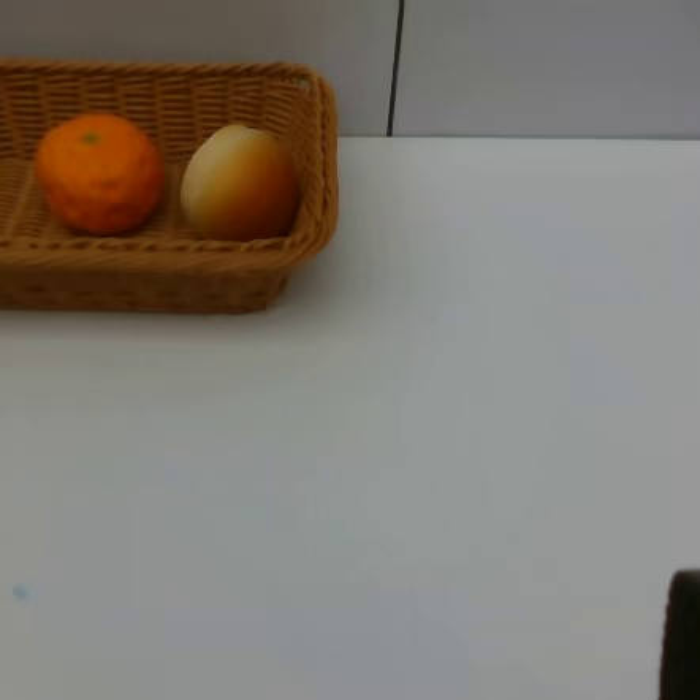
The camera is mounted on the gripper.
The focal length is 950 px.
With respect to the gripper tips, the lateral displacement of the tan basket at (59, 284) is 116mm to the left.
With respect to the gripper tips, the lateral displacement of the apple-like fruit at (239, 182) is 16mm to the left.
In the pointing direction, the distance still to close between the jaws and the tan basket at (59, 284) is 412mm.
The approach depth from the fingertips to the apple-like fruit at (239, 182) is about 429mm.
